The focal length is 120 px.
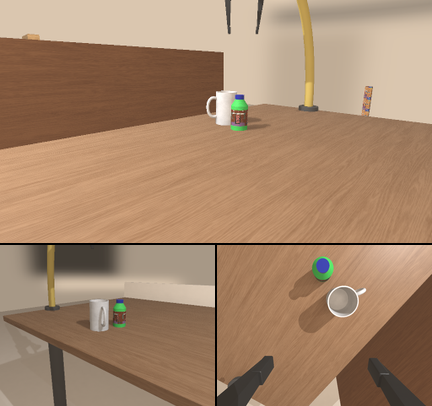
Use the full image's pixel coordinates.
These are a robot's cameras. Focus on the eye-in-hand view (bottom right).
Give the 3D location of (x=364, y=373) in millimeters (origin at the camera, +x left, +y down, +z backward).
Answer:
(-281, 337, -864)

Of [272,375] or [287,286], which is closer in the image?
[287,286]

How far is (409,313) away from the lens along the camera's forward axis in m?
0.863

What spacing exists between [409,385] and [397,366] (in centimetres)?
12.1

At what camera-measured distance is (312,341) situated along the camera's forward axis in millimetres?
449

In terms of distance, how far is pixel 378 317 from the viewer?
0.429 m

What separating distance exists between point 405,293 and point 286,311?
401 millimetres

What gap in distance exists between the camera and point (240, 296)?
1.320 feet

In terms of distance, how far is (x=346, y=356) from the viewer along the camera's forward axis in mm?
468

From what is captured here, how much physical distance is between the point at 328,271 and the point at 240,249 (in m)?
0.283

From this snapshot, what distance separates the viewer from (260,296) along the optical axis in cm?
40.3

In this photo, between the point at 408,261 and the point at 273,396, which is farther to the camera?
the point at 273,396

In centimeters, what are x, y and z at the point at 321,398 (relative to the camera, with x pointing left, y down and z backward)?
(3.7, 84.0, -142.1)

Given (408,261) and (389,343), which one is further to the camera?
(389,343)

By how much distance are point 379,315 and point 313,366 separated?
0.306 m

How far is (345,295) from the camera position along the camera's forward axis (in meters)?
0.404

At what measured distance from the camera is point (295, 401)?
51.9 centimetres
